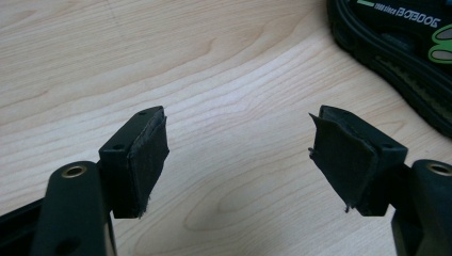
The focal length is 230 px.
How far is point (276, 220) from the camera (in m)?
0.138
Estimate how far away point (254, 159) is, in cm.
15.5
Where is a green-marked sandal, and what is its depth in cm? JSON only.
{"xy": [392, 32], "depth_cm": 17.2}
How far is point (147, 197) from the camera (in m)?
0.084
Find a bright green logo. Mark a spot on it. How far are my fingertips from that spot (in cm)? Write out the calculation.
Where the fingertips would meet: at (236, 118), depth: about 10.8 cm
Bright green logo: at (439, 52), depth: about 15.6 cm
Ahead = object depth - fingertip depth = 15.6 - 10.8 = 4.8 cm
Right of the fingertips: about 14.0 cm
Down from the fingertips: about -4.6 cm
Distance = sqrt(ahead^2 + right^2 + down^2) = sqrt(4.8^2 + 14.0^2 + (-4.6)^2) = 15.5 cm
